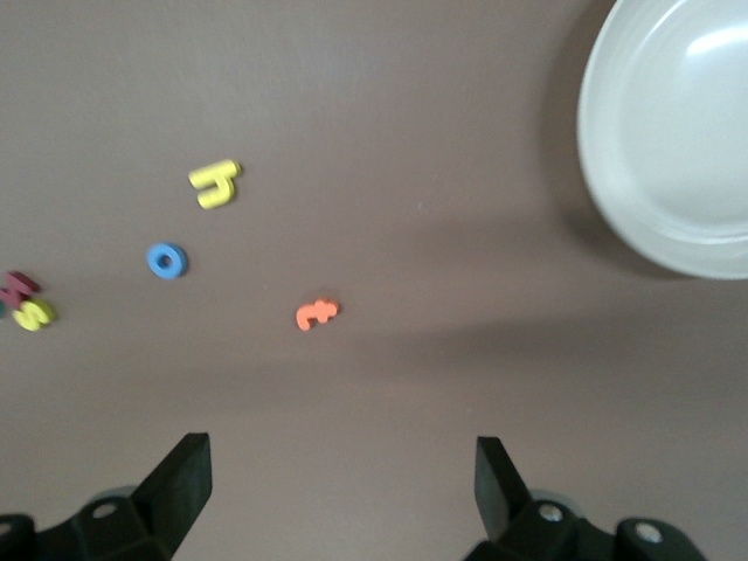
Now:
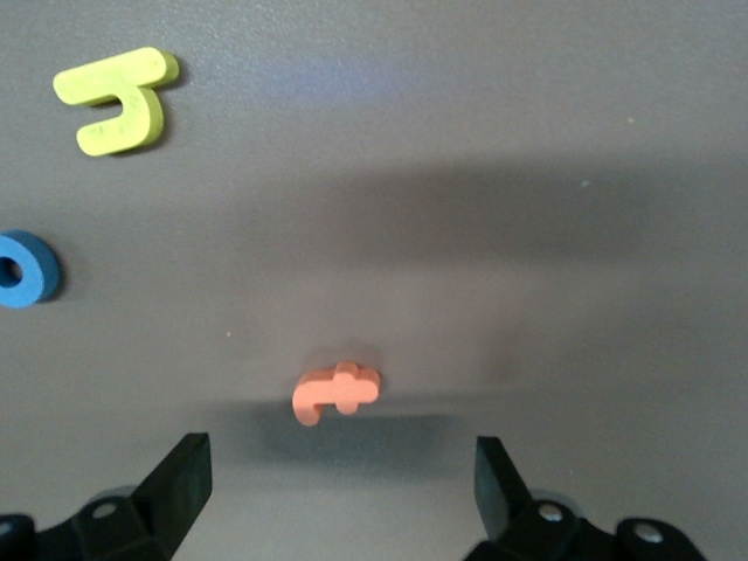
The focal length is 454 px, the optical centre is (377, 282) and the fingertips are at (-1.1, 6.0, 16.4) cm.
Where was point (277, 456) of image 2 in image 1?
[290, 348]
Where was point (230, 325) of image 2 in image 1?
[265, 283]
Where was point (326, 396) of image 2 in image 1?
[312, 314]
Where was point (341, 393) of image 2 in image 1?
[319, 312]
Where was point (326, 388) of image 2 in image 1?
[312, 309]
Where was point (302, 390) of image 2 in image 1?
[300, 311]
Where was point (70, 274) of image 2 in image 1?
[191, 263]
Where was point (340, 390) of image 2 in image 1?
[319, 310]
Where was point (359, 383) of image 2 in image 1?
[327, 306]
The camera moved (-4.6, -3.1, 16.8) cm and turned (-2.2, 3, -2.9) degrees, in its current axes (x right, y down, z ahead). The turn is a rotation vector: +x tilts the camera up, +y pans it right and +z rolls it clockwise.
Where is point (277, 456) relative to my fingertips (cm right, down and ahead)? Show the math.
In image 1: (290, 348)
Lens distortion: small
Corrected for the turn = (290, 348) rotated by (2.2, -3, 2.9) degrees = (263, 326)
Shift in y = 326 − 456 = -130 px
Pixels from centre = 326 − 282 = 44 px
Depth = (focal length × move down − pixels from centre × move ahead) ÷ shift = (454 × (-3.1) − 44 × 16.8) ÷ (-130) = (-1407.4 − 739.2) ÷ (-130) = -2146.6 ÷ (-130) = 16.5 cm
Right of the camera = (x − centre x) × depth ÷ focal length = (277 − 377) × 16.5 ÷ 454 = -3.6 cm
Down from the camera = (y − centre y) × depth ÷ focal length = (456 − 282) × 16.5 ÷ 454 = 6.3 cm
From the fingertips = (right, down, depth) − fingertips = (-3.6, 6.3, 16.5) − (-1.1, 6.0, 16.4) = (-2.5, 0.3, 0.1) cm
Would the fingertips close on that exact spot? maybe
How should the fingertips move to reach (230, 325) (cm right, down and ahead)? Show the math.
In image 1: (265, 283)
Lens distortion: small
Corrected for the turn = (265, 283) rotated by (2.2, -3, 2.9) degrees = (240, 259)
Shift in y = 259 − 325 = -66 px
Pixels from centre = 259 − 282 = -23 px
Depth = (focal length × move down − pixels from centre × move ahead) ÷ shift = (454 × (-3.1) − (-23) × 16.8) ÷ (-66) = (-1407.4 − (-386.4)) ÷ (-66) = -1021 ÷ (-66) = 15.5 cm
Right of the camera = (x − centre x) × depth ÷ focal length = (230 − 377) × 15.5 ÷ 454 = -5.0 cm
Down from the camera = (y − centre y) × depth ÷ focal length = (325 − 282) × 15.5 ÷ 454 = 1.5 cm
From the fingertips = (right, down, depth) − fingertips = (-5.0, 1.5, 15.5) − (-1.1, 6.0, 16.4) = (-3.9, -4.5, -0.9) cm
Would the fingertips close on that exact spot? no
